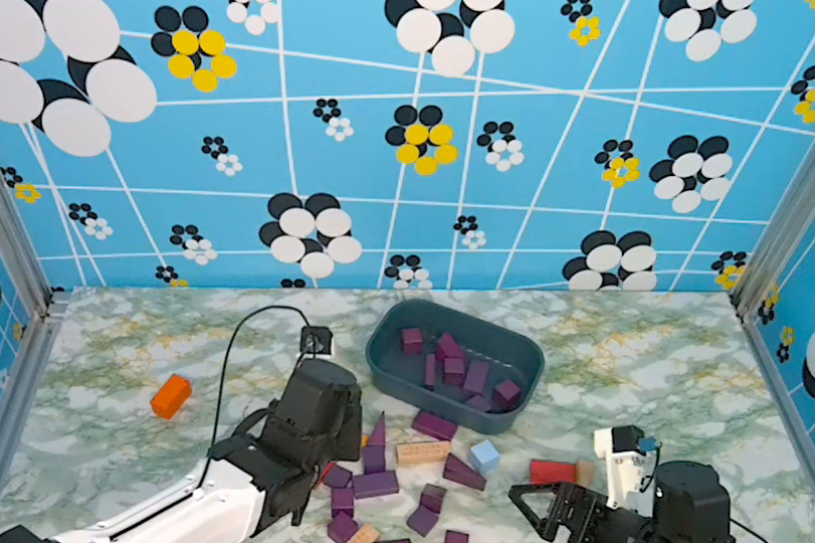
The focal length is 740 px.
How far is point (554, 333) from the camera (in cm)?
118.1
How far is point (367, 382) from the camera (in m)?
1.113
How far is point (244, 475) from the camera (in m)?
0.622
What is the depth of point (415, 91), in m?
0.994
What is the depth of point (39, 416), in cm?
108.8
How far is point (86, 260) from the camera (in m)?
1.220
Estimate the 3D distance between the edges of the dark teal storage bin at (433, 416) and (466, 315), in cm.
18.6
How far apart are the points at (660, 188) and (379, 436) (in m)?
0.564
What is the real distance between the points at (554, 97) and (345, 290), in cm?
44.2
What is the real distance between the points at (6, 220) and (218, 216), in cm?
31.7
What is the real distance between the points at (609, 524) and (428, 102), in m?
0.597
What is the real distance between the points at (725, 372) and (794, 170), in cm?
30.8
